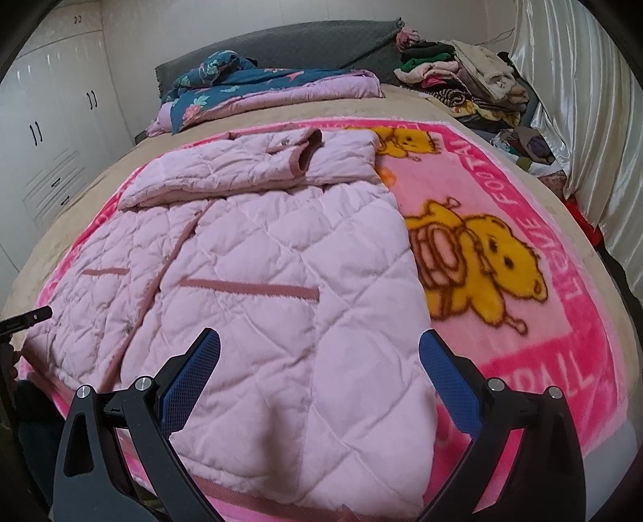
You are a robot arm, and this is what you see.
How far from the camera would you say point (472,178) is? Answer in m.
0.375 meters
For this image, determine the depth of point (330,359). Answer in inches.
6.5 inches
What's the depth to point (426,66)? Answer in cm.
108.8 centimeters
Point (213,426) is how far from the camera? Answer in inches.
5.1 inches
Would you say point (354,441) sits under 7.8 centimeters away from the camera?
No
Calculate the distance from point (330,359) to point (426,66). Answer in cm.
175.3 centimeters
